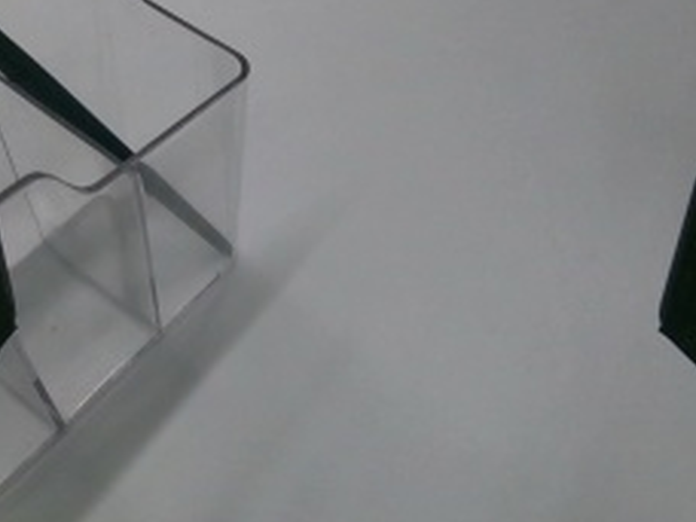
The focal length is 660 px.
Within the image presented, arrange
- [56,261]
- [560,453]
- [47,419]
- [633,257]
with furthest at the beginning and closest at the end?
[633,257] → [560,453] → [47,419] → [56,261]

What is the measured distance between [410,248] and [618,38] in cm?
18.5

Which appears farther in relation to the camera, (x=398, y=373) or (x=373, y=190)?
(x=373, y=190)

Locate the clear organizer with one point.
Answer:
[111,239]

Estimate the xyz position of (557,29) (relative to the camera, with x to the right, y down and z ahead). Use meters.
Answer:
(0.106, -0.118, 0.344)

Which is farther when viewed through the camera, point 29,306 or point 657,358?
point 657,358

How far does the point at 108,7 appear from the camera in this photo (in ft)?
0.596

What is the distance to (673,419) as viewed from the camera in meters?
0.227

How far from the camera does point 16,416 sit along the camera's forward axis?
178 mm

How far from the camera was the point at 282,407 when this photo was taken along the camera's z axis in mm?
208

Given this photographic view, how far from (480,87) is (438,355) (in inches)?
5.62

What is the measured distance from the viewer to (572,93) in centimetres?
31.6

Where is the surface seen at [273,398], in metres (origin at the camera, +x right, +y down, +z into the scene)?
(-0.024, 0.043, 0.209)

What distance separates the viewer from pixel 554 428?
0.218 meters

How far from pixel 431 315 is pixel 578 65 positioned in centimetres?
16.9

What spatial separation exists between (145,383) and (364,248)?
3.64 inches

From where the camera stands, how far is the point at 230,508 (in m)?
0.188

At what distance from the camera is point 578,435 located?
218 millimetres
